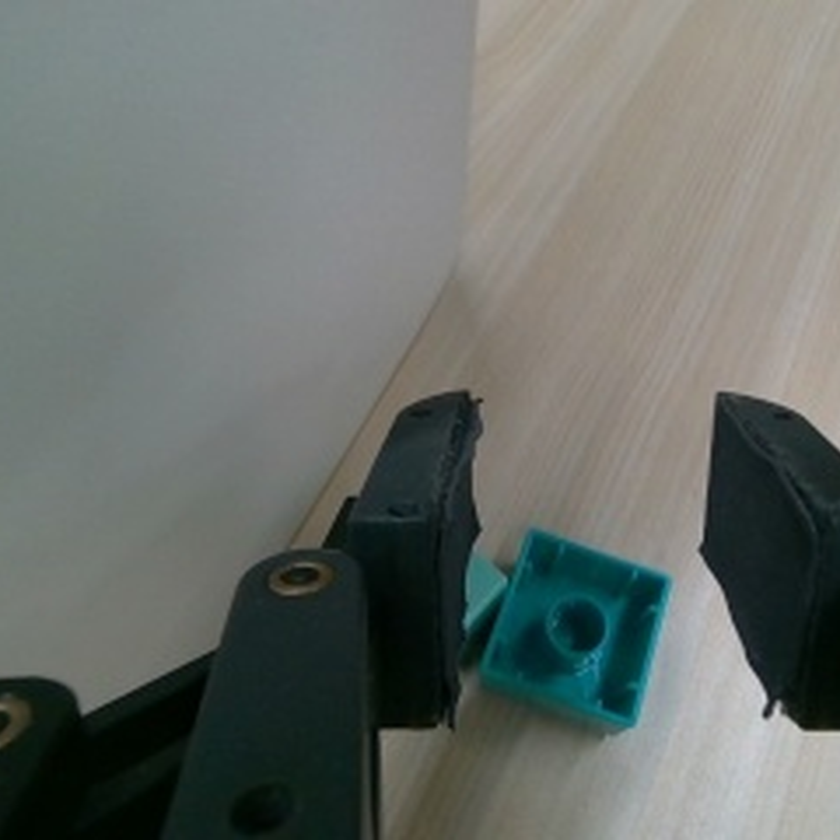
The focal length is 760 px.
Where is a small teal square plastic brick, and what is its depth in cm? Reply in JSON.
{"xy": [568, 659], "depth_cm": 15.2}
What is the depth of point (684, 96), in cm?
26.5
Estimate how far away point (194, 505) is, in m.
0.12
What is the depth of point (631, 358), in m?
0.21
